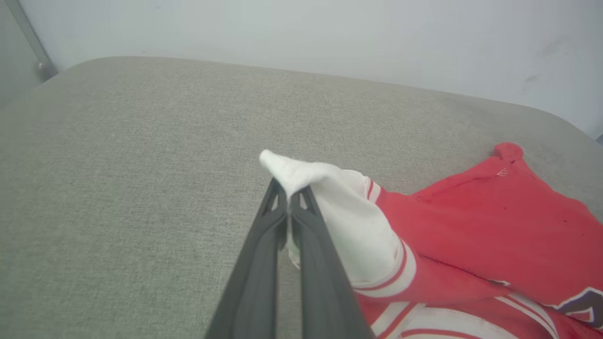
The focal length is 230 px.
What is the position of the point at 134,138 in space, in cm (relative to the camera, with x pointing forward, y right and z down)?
(25.8, -18.7, -2.5)

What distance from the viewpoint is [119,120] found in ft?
0.908

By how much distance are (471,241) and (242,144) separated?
247mm

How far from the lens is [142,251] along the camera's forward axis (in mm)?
177

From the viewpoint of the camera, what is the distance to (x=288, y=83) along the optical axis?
0.410 meters

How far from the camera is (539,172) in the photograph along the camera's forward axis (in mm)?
314

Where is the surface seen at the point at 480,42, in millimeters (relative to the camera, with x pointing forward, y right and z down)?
(608, 488, -321)

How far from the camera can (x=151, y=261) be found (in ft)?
0.569

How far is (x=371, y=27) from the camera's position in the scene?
0.581 m

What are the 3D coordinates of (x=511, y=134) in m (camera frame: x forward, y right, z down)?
(0.379, 0.357, -0.044)

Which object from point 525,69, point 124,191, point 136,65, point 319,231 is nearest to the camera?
point 319,231

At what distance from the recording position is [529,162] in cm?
32.6

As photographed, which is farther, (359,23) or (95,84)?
(359,23)

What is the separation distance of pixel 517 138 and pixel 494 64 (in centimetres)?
41.6

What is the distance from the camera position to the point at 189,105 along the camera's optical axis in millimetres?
315

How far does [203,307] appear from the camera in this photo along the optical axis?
16.1 centimetres

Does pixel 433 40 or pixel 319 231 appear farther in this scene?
pixel 433 40

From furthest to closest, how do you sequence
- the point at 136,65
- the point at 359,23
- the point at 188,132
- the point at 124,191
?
the point at 359,23
the point at 136,65
the point at 188,132
the point at 124,191

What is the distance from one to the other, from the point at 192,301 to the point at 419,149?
30.1cm

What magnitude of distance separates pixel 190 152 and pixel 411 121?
317mm

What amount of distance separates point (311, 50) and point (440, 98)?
13.40 inches

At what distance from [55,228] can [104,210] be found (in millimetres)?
36

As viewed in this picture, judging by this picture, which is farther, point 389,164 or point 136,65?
point 136,65
